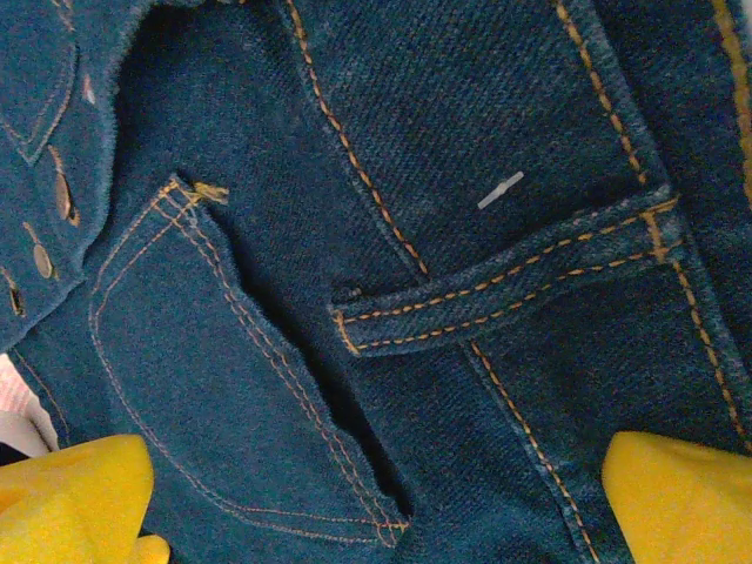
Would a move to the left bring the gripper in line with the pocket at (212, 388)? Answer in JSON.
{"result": true}
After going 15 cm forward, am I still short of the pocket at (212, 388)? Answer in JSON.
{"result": false}
